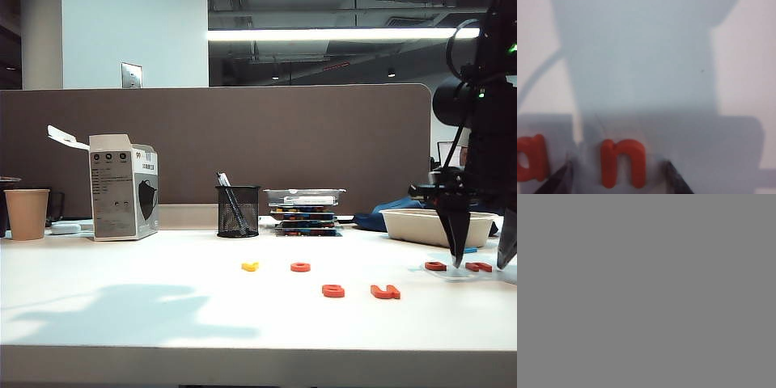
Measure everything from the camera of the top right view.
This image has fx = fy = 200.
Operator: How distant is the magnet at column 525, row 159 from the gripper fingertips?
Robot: 4.7 centimetres
